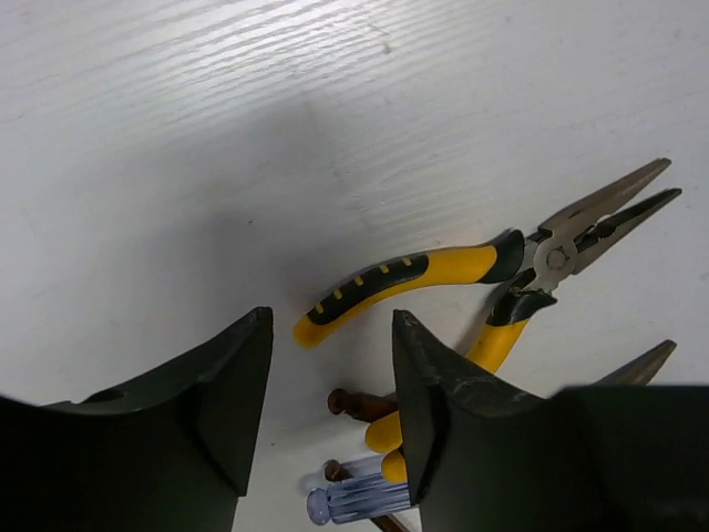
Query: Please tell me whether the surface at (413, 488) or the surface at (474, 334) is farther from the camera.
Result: surface at (474, 334)
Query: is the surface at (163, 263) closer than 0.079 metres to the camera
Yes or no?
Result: no
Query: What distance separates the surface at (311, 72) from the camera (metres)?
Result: 0.146
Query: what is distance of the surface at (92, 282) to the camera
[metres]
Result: 0.161
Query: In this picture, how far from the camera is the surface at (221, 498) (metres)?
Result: 0.093
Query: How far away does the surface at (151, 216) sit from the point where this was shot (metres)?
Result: 0.155
